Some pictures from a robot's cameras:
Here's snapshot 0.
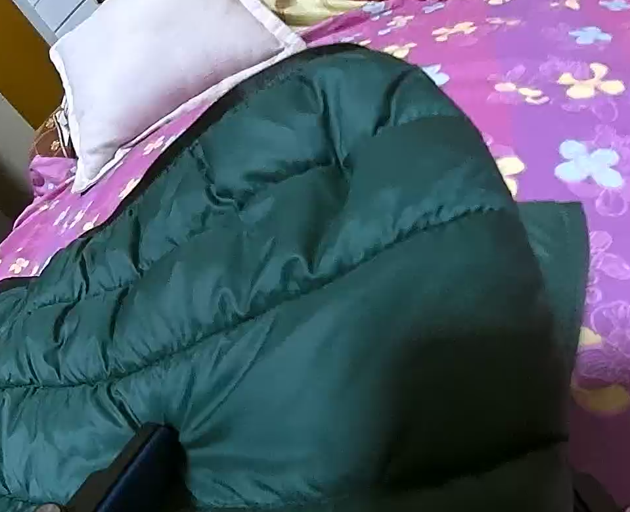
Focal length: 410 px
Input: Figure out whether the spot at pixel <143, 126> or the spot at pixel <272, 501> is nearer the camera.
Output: spot at pixel <272, 501>
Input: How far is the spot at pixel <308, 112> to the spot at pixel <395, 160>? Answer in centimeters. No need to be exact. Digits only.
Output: 3
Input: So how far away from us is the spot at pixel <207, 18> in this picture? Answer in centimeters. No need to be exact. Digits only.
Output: 51
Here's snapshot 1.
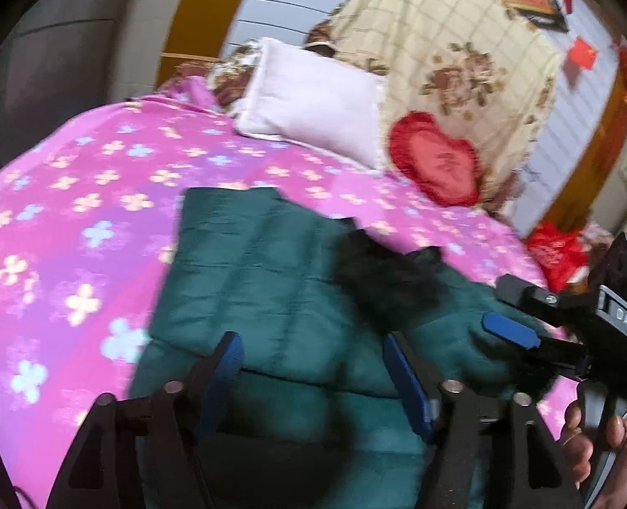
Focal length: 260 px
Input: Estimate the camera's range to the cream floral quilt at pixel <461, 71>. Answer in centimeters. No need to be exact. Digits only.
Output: 64
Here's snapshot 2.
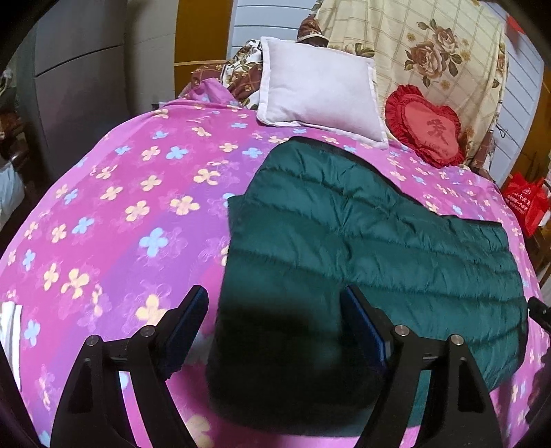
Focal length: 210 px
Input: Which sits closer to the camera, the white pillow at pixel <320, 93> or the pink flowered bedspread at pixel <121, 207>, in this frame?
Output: pink flowered bedspread
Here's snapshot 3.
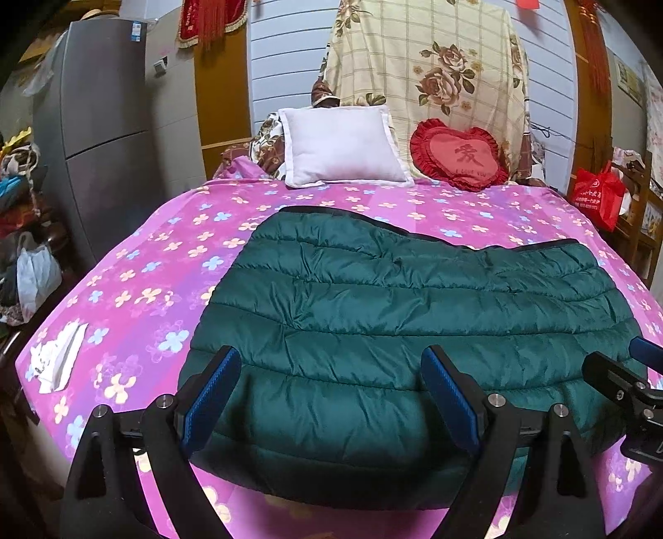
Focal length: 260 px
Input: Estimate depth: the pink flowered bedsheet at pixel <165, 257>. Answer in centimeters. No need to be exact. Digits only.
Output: 41
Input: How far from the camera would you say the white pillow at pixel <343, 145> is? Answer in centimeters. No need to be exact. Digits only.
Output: 73
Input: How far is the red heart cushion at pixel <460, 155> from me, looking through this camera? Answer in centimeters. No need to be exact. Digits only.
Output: 84
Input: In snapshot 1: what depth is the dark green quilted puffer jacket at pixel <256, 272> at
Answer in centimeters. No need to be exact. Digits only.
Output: 17
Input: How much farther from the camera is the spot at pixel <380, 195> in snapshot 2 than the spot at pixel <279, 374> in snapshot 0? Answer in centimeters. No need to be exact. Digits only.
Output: 10
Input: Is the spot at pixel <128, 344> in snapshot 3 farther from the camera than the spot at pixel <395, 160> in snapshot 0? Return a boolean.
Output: True
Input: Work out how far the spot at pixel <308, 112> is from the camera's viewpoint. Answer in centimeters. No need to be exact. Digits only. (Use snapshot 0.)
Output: 11
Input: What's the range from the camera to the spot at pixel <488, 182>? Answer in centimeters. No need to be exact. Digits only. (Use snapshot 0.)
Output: 9
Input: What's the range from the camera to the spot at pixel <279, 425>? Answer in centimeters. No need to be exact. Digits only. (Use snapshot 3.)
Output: 11
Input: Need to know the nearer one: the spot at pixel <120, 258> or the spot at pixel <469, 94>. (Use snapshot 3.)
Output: spot at pixel <120, 258>
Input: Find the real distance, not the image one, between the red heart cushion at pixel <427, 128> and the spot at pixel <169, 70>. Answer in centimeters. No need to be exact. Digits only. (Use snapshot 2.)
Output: 134
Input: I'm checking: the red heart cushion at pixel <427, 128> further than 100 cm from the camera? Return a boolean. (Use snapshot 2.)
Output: False
